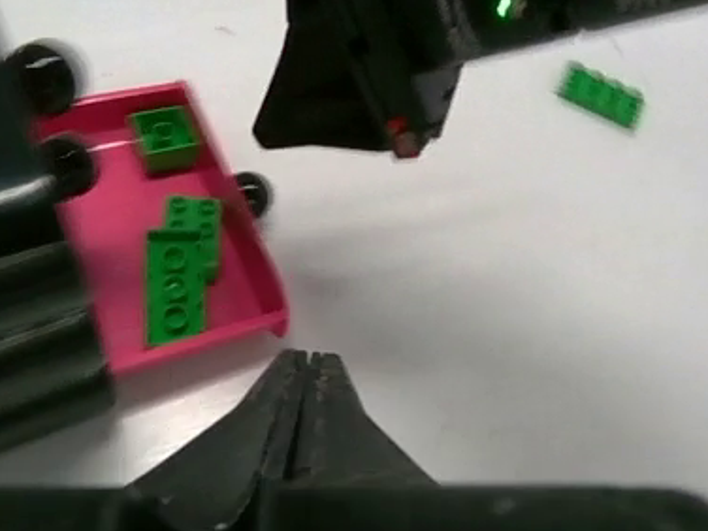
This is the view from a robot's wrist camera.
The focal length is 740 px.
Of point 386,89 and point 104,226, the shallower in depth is point 386,89.
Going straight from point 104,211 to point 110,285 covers 0.049 m.
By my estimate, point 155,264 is 0.396 m from the camera.
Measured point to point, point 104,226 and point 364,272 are 0.156 m apart.
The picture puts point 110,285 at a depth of 0.409 m.
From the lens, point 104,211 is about 0.432 m away.
